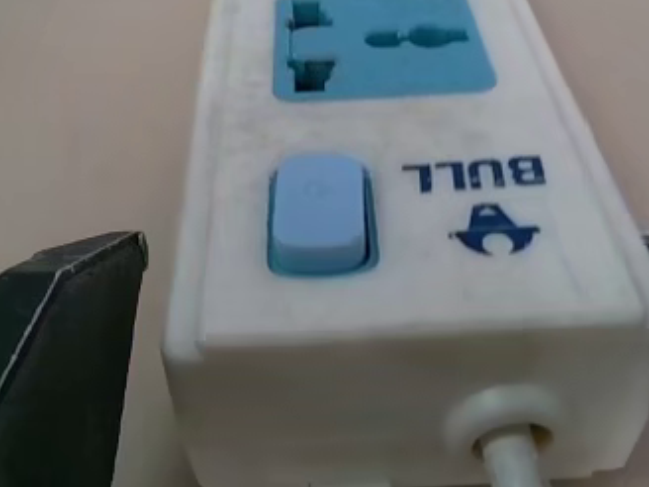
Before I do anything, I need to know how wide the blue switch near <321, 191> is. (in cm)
For the blue switch near <321, 191>, the width is 1.1 centimeters.
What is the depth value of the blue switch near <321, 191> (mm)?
The distance between the lens and the blue switch near <321, 191> is 89 millimeters.
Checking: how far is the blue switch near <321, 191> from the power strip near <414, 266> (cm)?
The distance of the blue switch near <321, 191> from the power strip near <414, 266> is about 1.4 centimeters.
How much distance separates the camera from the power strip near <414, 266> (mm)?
In this image, the depth of the power strip near <414, 266> is roughly 84 millimeters.
